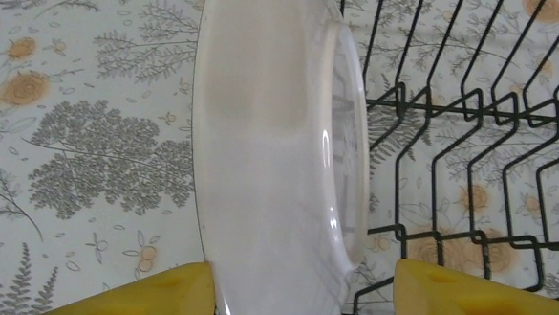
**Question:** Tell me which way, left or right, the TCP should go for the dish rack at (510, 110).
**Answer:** right

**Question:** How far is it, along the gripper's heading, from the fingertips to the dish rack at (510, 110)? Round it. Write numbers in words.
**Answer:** twenty-two centimetres

